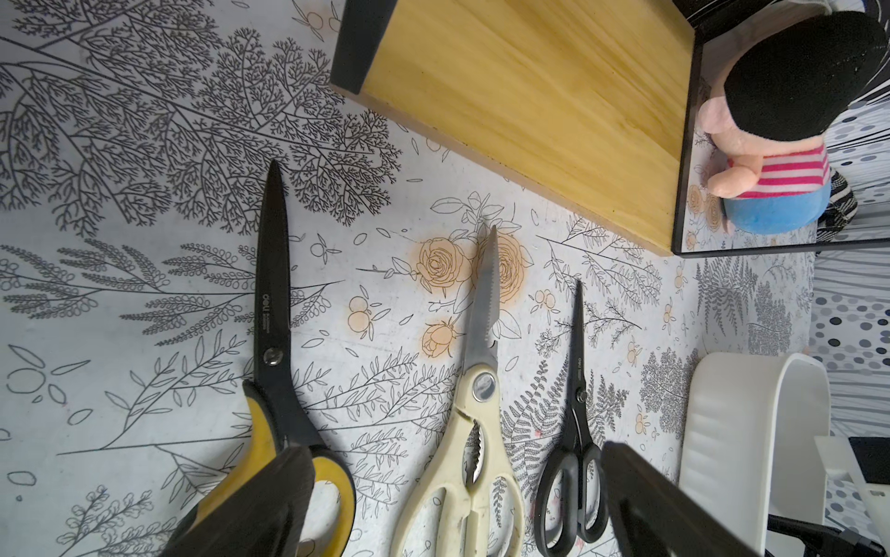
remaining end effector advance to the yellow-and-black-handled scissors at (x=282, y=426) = 1.1 in
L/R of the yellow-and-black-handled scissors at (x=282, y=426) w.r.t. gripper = left
